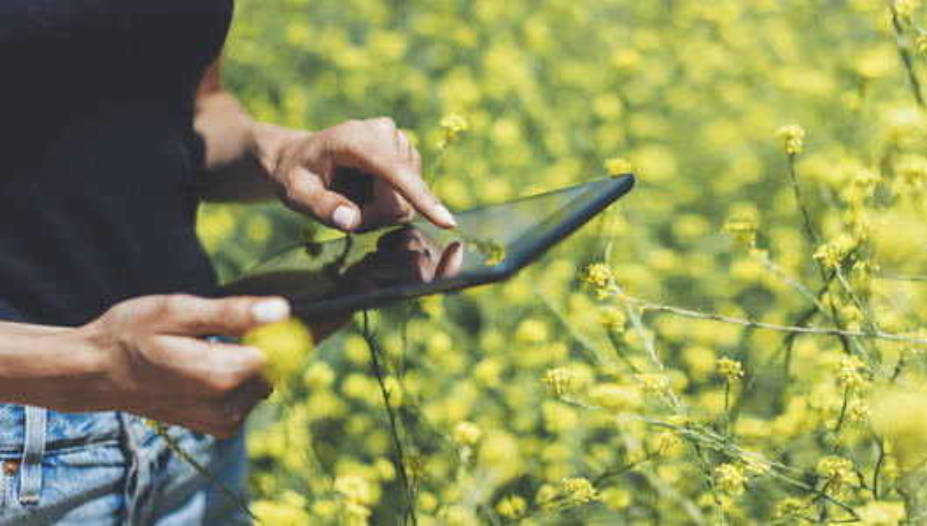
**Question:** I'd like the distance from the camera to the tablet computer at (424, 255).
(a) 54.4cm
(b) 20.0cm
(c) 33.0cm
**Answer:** a

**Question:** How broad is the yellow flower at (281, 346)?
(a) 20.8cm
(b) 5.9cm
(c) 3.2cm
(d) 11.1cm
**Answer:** c

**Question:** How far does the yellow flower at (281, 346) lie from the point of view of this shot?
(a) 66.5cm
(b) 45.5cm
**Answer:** b

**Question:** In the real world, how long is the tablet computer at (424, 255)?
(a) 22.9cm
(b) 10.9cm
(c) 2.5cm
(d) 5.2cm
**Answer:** a

